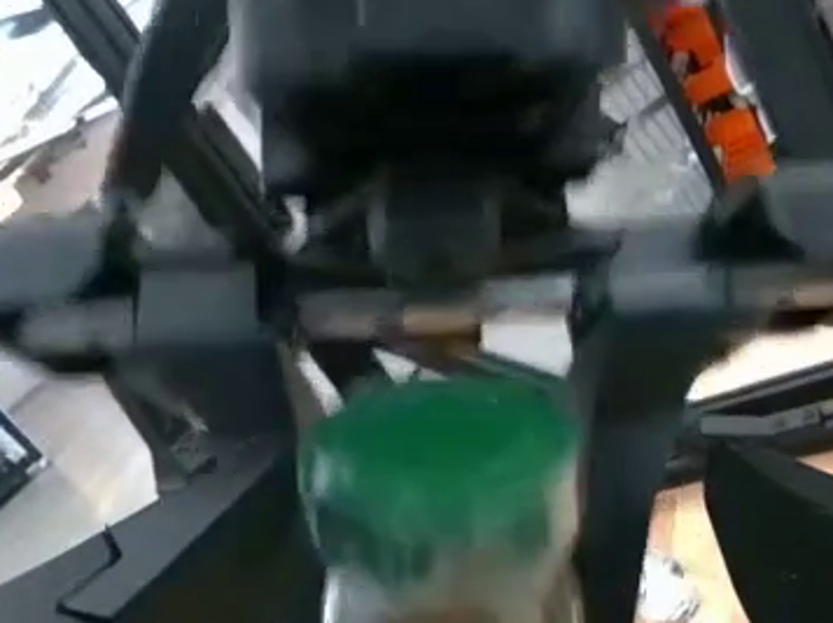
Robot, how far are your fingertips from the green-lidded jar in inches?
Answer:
About 0.7 inches
